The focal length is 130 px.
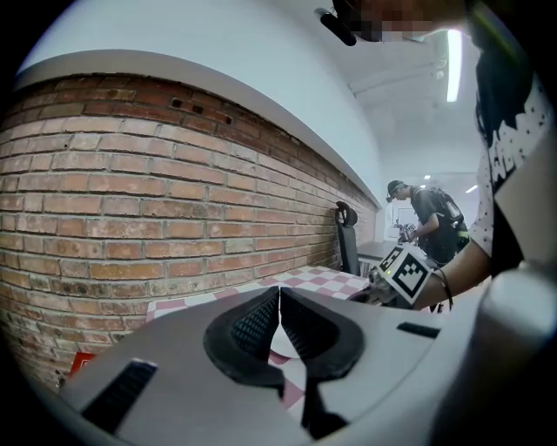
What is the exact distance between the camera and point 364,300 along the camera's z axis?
0.206m

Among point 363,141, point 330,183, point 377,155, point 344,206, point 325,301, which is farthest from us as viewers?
point 377,155

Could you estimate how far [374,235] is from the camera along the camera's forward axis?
7.780ft

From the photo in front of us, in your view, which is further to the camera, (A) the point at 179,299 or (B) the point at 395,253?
(A) the point at 179,299

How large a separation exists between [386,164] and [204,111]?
350.7 centimetres

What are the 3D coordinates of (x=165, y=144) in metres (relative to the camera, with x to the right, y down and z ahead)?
(-0.338, -0.239, 0.290)

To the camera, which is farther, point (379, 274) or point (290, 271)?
point (290, 271)

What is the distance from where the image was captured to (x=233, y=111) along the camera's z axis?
1.375 feet

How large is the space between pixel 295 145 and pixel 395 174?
9.973 ft

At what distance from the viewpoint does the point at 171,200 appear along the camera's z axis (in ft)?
1.051

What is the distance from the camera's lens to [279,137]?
22.97 inches

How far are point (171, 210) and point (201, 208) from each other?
9.0cm

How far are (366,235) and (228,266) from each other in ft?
6.887

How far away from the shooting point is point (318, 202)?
2.707ft

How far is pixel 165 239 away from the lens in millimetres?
314

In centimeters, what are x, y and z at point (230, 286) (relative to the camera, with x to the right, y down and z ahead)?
(-17.8, 23.7, 45.1)

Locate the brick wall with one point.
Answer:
(130, 200)

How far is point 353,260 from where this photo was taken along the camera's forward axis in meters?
0.797
